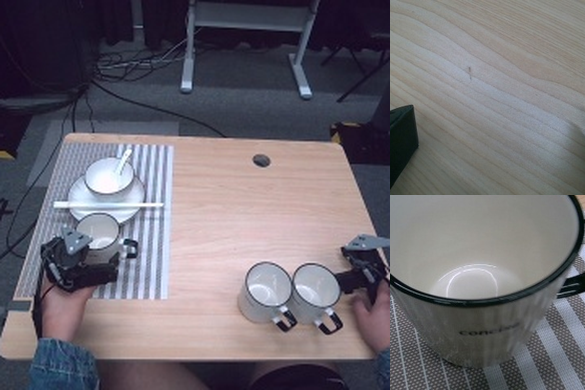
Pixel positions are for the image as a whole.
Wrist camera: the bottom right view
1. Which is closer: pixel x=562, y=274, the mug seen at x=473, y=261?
pixel x=562, y=274
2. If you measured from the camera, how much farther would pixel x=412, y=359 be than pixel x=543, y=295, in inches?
approx. 3.0 inches
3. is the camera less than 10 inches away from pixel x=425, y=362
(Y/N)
Y
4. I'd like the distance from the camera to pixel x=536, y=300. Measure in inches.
approx. 3.1 inches
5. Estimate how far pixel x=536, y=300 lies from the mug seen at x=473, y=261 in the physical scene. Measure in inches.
approx. 3.7 inches
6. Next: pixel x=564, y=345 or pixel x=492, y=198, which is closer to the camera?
pixel x=492, y=198
